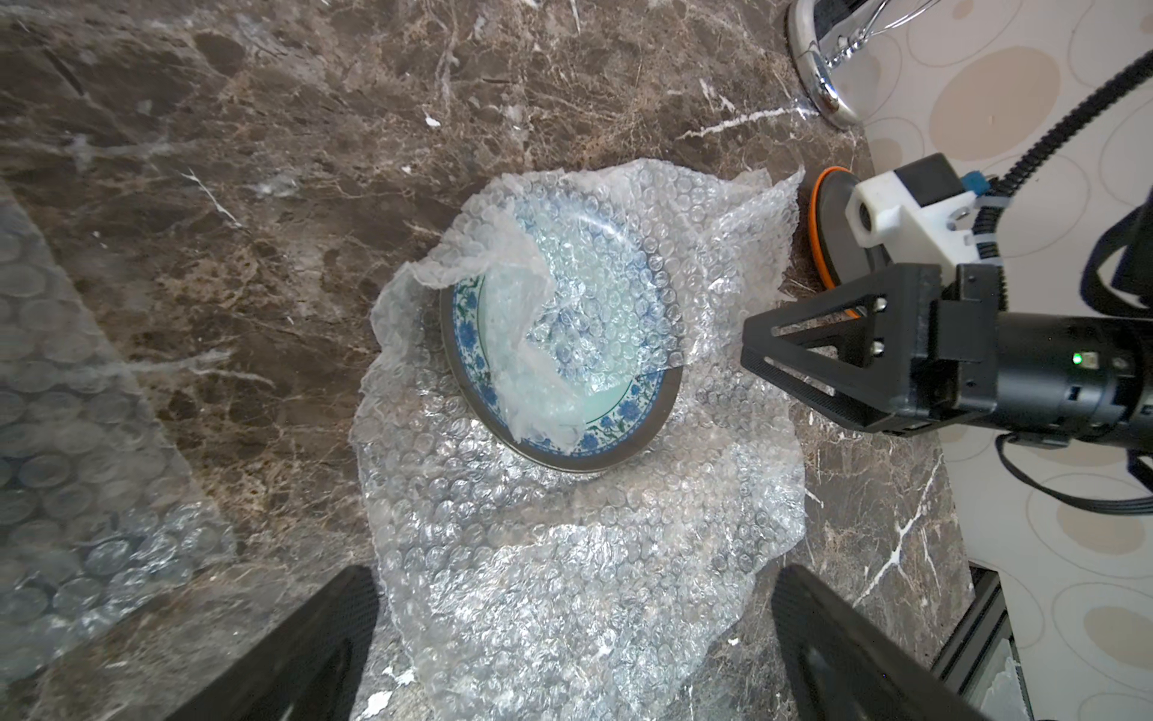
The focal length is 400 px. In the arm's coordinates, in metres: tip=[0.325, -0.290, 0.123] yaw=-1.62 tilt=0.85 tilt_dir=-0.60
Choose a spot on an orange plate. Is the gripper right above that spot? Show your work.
Orange plate: at (820, 238)
Going straight down, the gripper lands at: (449, 525)
Error right in the picture ≈ 0.304 m
Error up in the picture ≈ 0.207 m
Picture right, in the arm's axes = (cos(yaw), sin(yaw)) = (cos(-1.62), sin(-1.62)) = (-0.049, -0.999)
Picture up, in the arm's axes = (-sin(yaw), cos(yaw)) = (0.999, -0.049)
Move = error right · picture right + error up · picture up = 0.304 · (-0.049, -0.999) + 0.207 · (0.999, -0.049) = (0.192, -0.314) m
Target = tip + move = (0.325, -0.290) + (0.192, -0.314) = (0.517, -0.604) m
Distance to move = √(0.192² + (-0.314)²) = 0.368 m
Lined up (within 0.02 m)? 0.368 ≥ 0.02, so no
